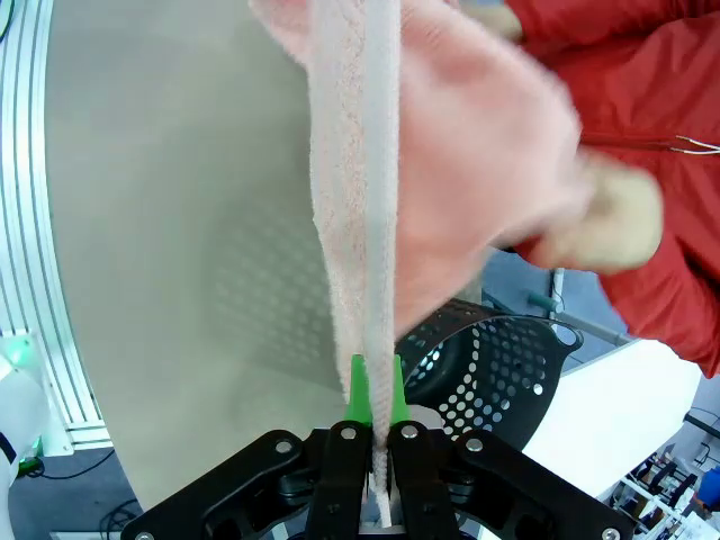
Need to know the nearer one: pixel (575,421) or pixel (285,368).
Pixel (285,368).
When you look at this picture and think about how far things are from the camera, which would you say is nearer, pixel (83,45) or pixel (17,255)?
Pixel (83,45).
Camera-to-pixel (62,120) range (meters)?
0.363m.
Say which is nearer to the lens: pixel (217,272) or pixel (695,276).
Pixel (695,276).
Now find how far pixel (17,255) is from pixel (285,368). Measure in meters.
0.478m.
